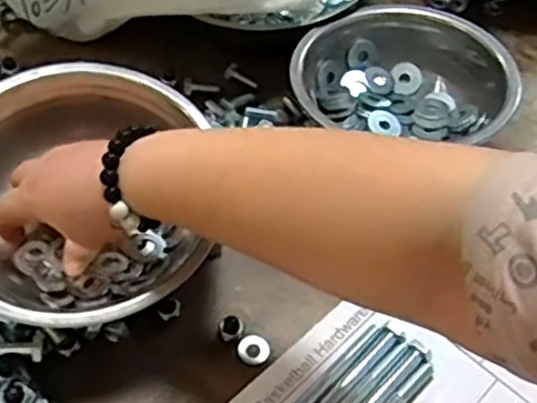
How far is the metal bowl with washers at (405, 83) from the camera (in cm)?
58.0
